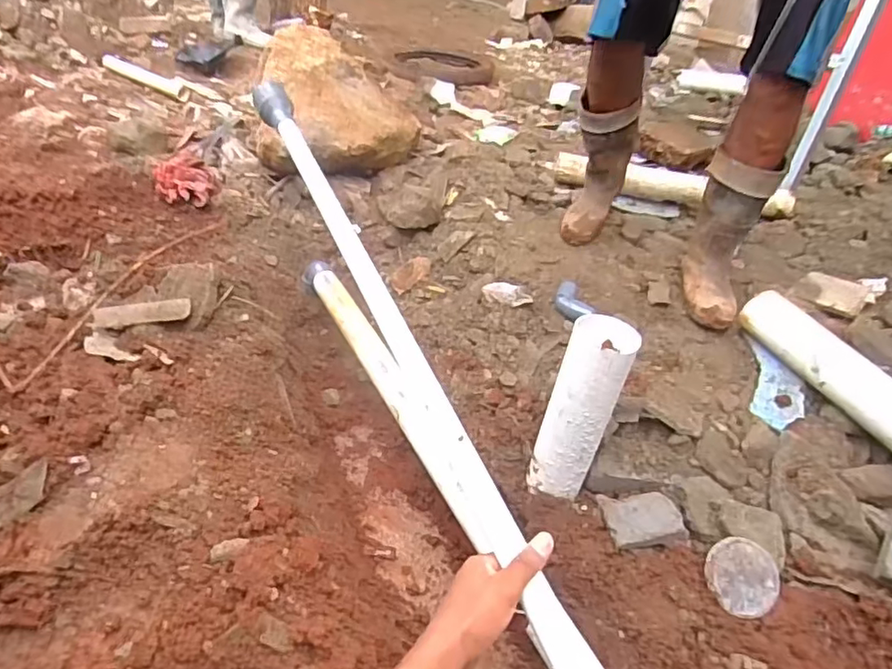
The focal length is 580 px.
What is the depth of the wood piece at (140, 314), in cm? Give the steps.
Opposite edges: (92, 321), (191, 307)
Real size ≈ 17.8 cm
Size in the image = √((191 − 92)² + (321 − 307)²) = 100 px
Depth = focal length × real size / size in the image = 580 × 17.8 / 100 = 103.2 cm
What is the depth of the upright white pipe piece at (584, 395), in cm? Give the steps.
Opposite edges: (613, 316), (554, 496)
Real size ≈ 28.4 cm
Size in the image = √((613 − 554)² + (496 − 316)²) = 189 px
Depth = focal length × real size / size in the image = 580 × 28.4 / 189 = 87.2 cm
